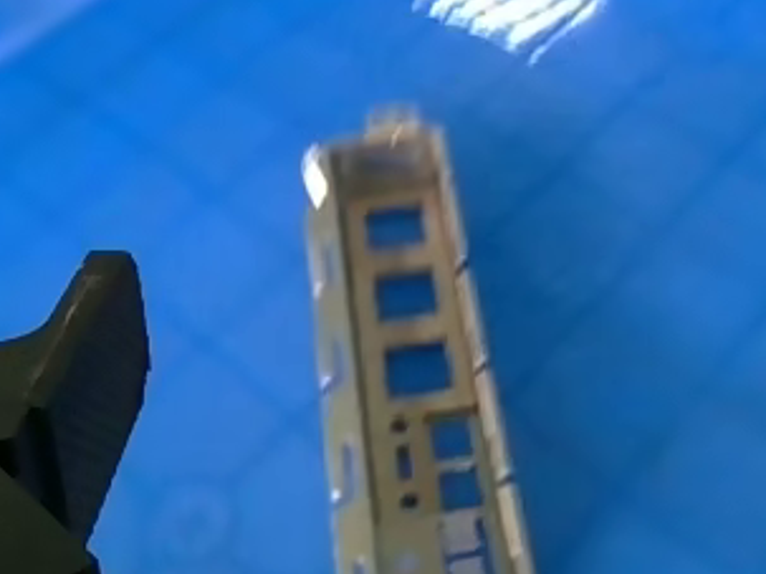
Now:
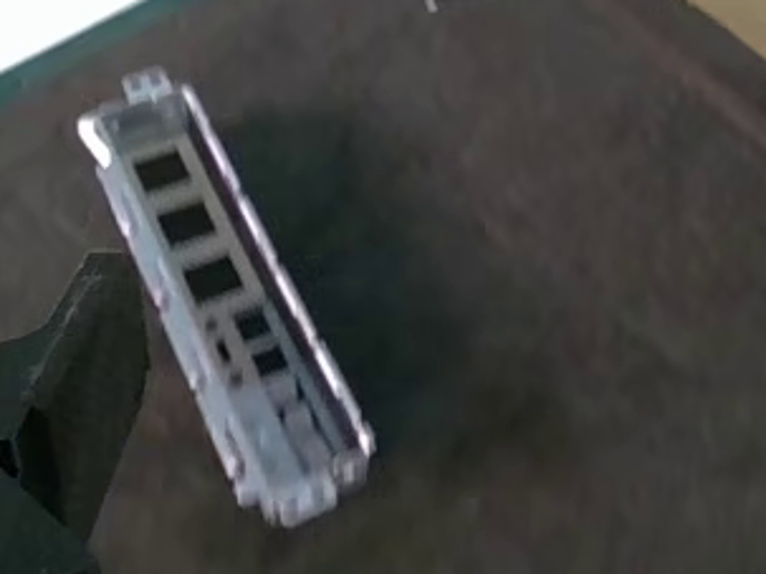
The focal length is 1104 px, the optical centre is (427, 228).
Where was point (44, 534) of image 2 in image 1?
on the gripper
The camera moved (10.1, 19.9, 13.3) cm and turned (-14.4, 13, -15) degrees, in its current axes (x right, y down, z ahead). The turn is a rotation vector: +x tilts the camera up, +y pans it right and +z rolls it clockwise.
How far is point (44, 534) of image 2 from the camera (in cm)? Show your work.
Same point in image 1: it moves with the camera, so can't triangulate
Estimated depth ≈ 9.6 cm
